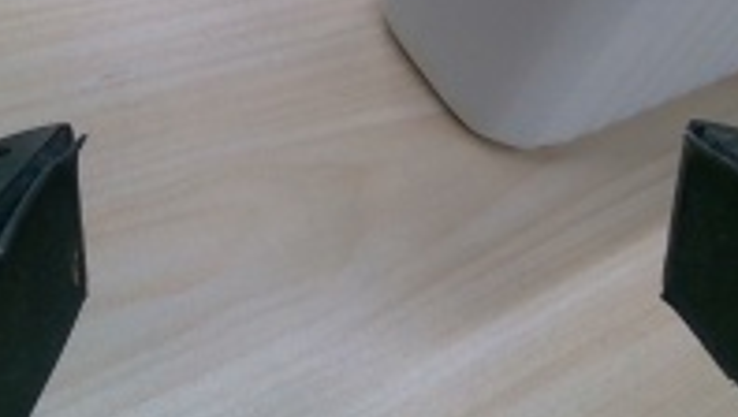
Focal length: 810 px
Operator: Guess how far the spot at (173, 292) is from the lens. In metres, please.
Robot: 0.173 metres
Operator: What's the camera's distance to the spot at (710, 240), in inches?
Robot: 3.6 inches
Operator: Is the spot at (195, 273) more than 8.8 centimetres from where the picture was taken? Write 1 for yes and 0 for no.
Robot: 1
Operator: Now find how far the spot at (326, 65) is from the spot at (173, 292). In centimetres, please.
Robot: 7.7 centimetres
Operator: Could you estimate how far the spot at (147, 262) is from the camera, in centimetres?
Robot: 17.5 centimetres
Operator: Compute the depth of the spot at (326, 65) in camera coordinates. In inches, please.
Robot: 8.5 inches
